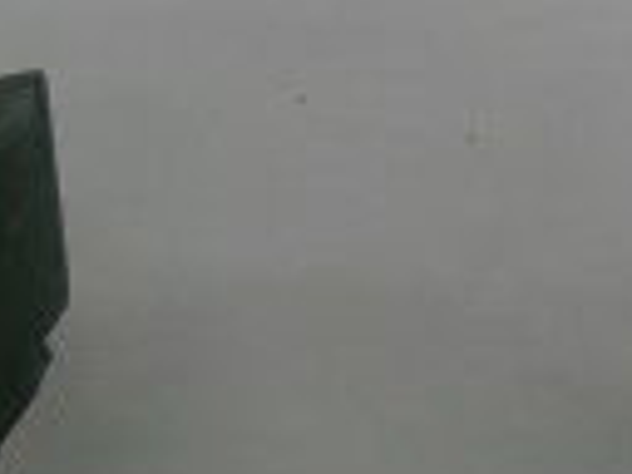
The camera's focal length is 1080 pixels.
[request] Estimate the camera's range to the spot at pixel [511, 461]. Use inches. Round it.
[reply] 5 in.
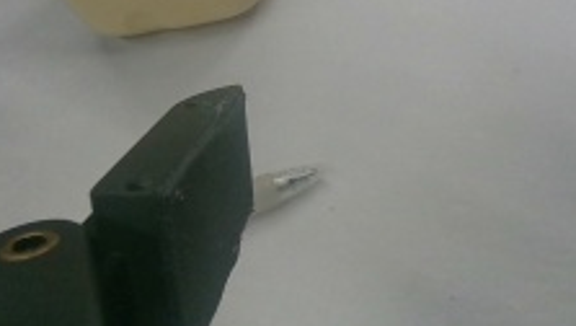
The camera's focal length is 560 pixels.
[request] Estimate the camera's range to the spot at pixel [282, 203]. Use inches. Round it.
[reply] 8 in.
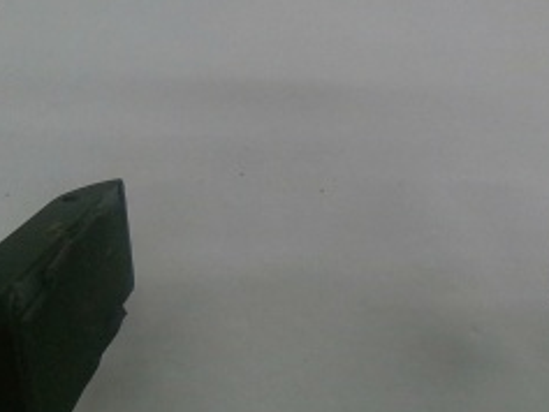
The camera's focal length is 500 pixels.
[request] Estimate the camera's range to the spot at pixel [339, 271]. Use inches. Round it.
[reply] 5 in.
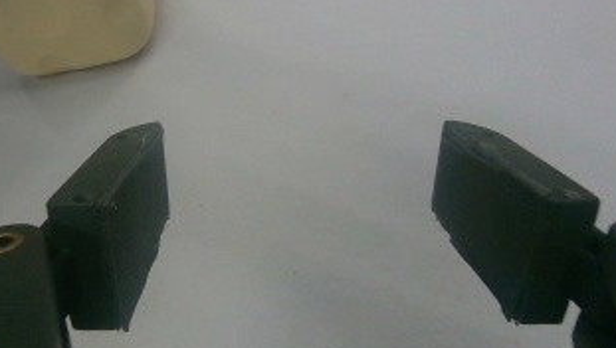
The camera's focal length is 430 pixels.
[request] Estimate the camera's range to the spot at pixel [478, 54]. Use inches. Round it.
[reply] 8 in.
